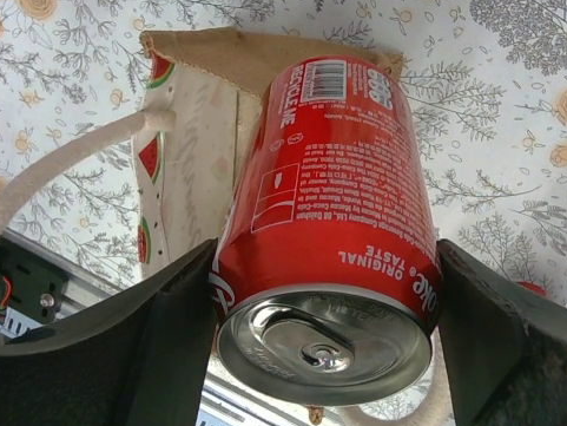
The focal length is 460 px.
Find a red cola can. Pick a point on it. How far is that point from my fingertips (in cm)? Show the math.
Where the fingertips would meet: pixel (327, 240), depth: about 14.9 cm
Red cola can: pixel (327, 280), depth: about 10.1 cm
Forward = object depth - fingertip depth = 10.1 - 14.9 = -4.8 cm
Right of the fingertips: about 0.0 cm
Down from the fingertips: about 0.3 cm
Straight-line distance = sqrt(forward^2 + right^2 + down^2) = sqrt((-4.8)^2 + 0.0^2 + 0.3^2) = 4.8 cm
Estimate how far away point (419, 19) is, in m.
0.351
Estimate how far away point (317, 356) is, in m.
0.115
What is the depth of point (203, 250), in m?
0.130
